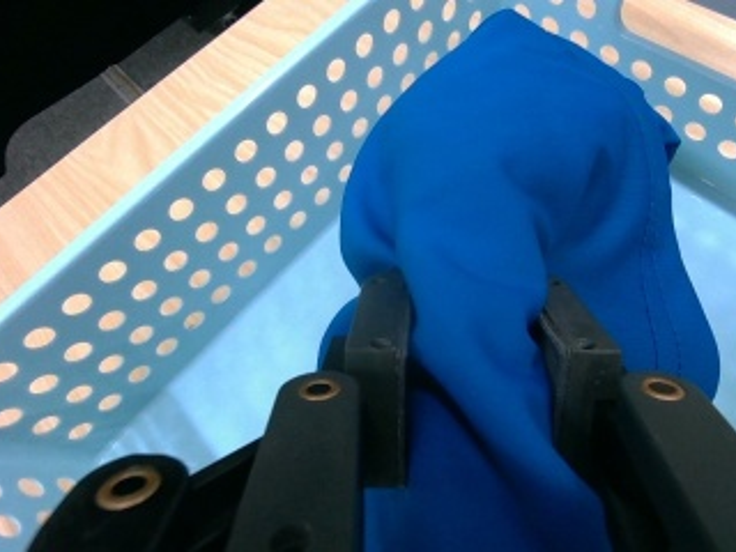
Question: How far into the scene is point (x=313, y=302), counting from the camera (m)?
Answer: Approx. 0.227 m

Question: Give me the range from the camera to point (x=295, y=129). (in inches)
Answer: Approx. 7.5 in

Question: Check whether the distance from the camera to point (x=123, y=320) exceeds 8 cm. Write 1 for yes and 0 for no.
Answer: 1

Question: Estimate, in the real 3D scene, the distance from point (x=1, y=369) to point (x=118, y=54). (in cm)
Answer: Approx. 124.7 cm

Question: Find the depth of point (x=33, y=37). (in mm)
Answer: Approx. 1062 mm

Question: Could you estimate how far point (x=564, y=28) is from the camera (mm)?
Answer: Approx. 206 mm

